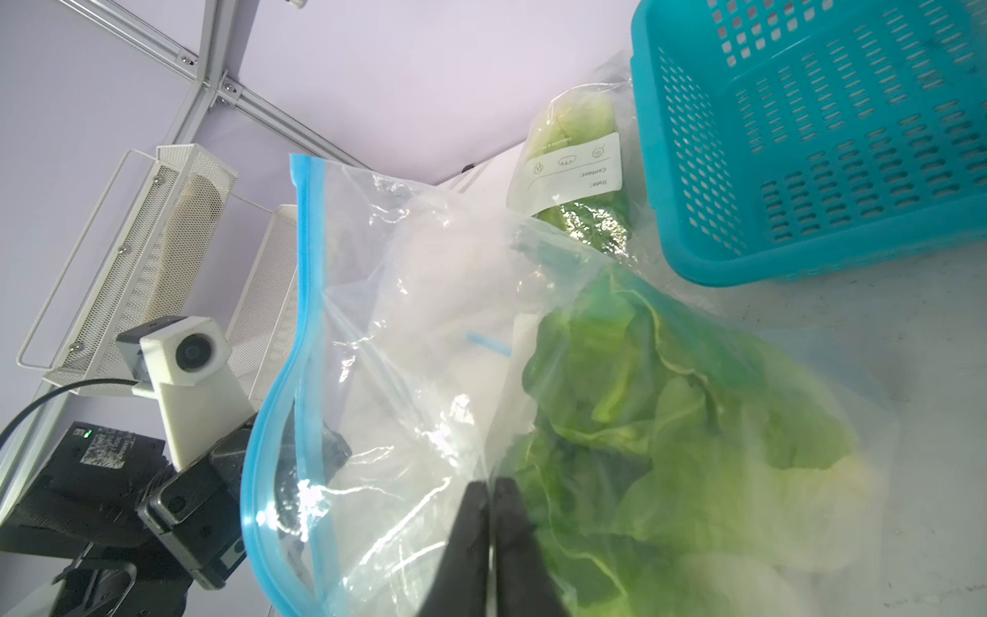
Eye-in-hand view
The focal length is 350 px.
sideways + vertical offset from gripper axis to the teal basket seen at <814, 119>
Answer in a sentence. The alignment correction needed for the teal basket seen at <814, 119> in the end effector's frame is 25.1 centimetres right and 8.7 centimetres up.
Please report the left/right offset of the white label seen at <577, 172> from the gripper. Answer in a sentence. To line the gripper up with the white label seen at <577, 172>, it needs to move 7.3 centimetres right.
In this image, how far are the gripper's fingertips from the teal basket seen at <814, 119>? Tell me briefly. Distance from the fingertips to the teal basket: 35.6 centimetres.
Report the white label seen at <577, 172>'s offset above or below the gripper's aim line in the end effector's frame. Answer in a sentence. In the wrist camera image, the vertical offset of the white label seen at <577, 172> from the gripper's pointing line is 4.9 centimetres up.
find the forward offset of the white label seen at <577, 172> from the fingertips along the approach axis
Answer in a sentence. Depth-wise, along the approach, the white label seen at <577, 172> lies in front of the fingers by 24.3 centimetres.
